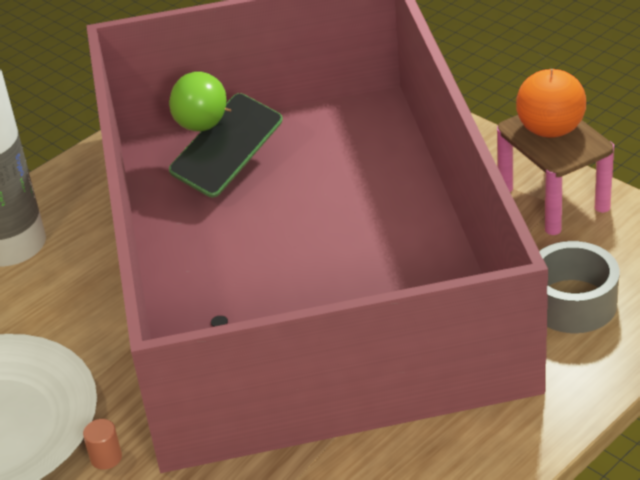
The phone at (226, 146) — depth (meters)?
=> 1.77 m.
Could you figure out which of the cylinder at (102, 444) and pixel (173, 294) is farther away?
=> Pixel (173, 294).
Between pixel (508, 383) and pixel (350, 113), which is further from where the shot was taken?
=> Pixel (350, 113).
